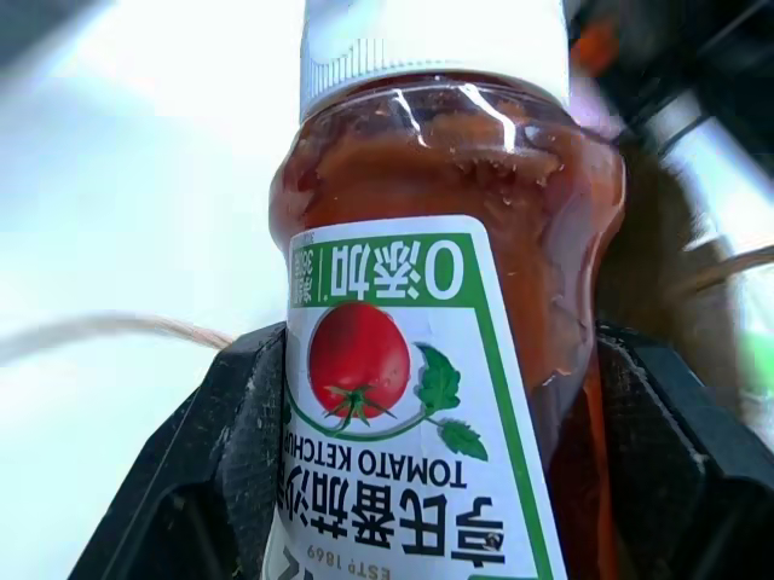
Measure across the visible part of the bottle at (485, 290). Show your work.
True size ≈ 4.8 cm
Edges: (290, 287), (592, 293)
Apparent size = √((592 - 290)² + (293 - 287)²) = 302 px
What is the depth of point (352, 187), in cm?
7.2
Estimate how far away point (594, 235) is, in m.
0.07
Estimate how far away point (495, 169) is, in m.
0.07
